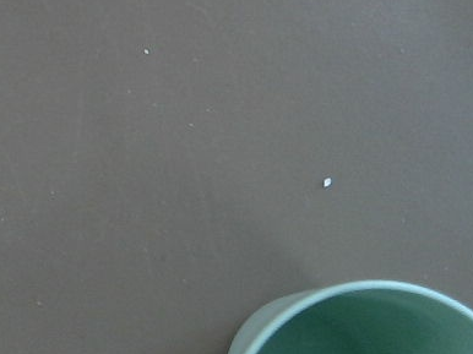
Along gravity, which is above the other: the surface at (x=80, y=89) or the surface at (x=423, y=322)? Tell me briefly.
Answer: It's the surface at (x=423, y=322).
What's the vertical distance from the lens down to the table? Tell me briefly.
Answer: The camera is at 21.2 cm.
